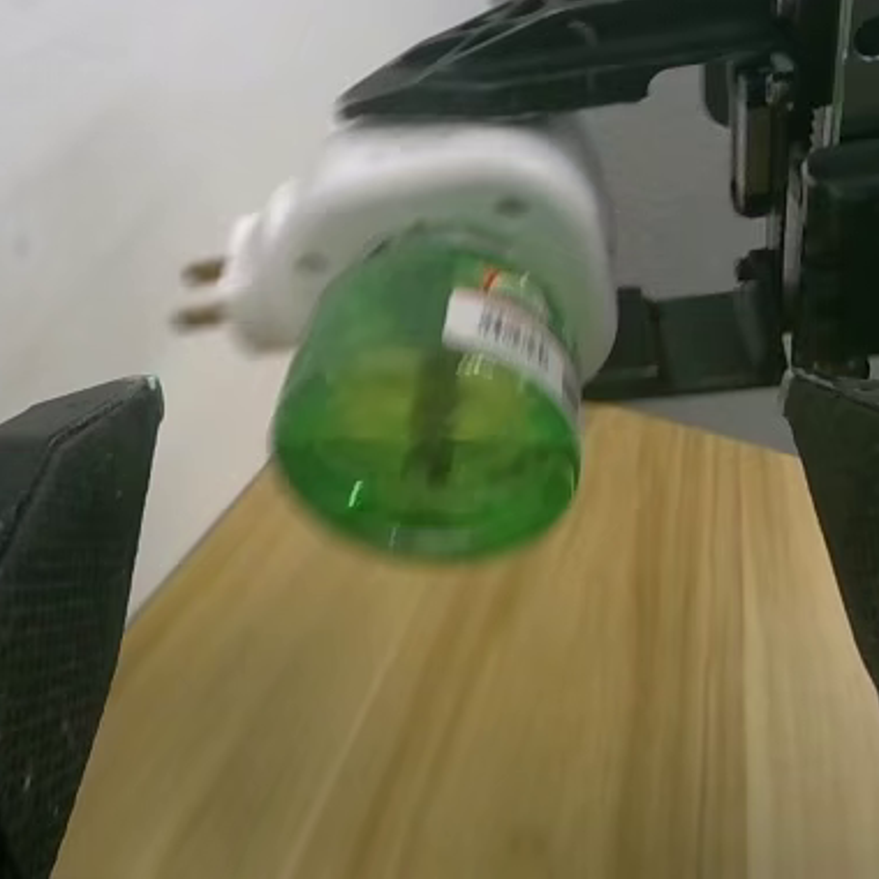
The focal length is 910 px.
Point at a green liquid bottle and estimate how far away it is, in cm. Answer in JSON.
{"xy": [470, 433], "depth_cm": 11.9}
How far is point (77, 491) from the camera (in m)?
0.078
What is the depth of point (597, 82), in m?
0.136
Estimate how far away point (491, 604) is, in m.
0.383
